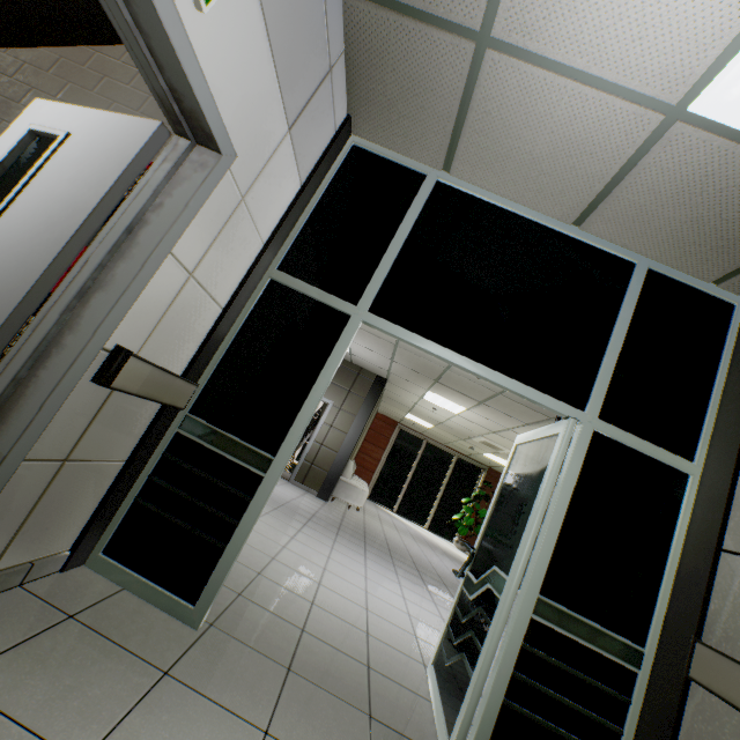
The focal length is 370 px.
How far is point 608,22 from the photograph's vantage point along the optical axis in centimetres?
160

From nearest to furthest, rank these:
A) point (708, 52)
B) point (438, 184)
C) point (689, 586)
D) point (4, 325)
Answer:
point (4, 325)
point (708, 52)
point (689, 586)
point (438, 184)

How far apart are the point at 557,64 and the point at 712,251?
5.01 ft

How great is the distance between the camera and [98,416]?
1.69 m

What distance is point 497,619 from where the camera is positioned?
202cm

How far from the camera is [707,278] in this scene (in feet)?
8.24

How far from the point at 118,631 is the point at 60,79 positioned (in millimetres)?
3724

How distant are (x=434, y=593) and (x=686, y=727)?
389cm

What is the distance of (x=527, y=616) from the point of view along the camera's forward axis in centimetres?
203

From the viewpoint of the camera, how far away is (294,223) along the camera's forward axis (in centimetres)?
257

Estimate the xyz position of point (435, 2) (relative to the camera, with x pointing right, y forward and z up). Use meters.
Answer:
(0.32, 1.82, 1.80)

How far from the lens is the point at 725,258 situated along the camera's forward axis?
232cm

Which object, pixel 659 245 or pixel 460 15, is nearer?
pixel 460 15

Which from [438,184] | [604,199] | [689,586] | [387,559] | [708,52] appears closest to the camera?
[708,52]

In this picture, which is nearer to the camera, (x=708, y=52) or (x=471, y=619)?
(x=708, y=52)

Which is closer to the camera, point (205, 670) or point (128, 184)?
point (128, 184)

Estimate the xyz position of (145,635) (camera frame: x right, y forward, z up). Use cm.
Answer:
(-107, 177, -127)

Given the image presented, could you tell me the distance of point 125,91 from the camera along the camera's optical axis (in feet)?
9.01

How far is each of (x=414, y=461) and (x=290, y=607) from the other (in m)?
12.7

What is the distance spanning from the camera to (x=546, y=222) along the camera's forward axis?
2641mm

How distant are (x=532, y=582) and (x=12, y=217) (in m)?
3.12

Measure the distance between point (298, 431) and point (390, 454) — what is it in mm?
13376

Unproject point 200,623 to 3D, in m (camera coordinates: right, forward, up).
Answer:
(-0.91, 2.00, -1.37)
